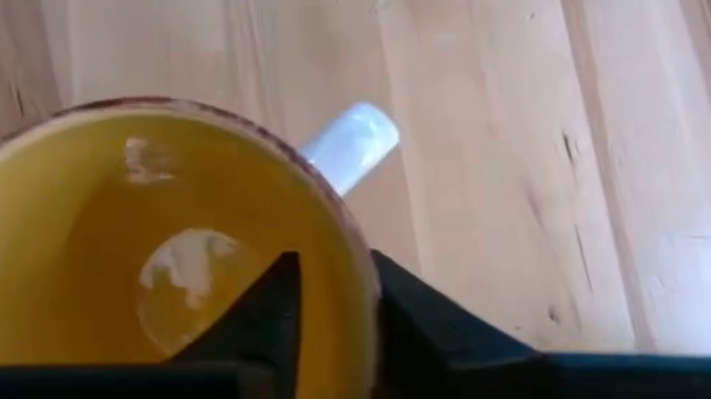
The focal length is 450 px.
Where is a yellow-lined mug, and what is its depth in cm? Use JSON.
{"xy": [97, 234], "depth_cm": 11.5}
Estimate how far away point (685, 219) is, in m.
0.196
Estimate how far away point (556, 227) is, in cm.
19.2
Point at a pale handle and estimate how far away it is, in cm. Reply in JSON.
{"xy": [356, 142], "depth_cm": 10.3}
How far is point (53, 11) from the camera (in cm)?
19.0
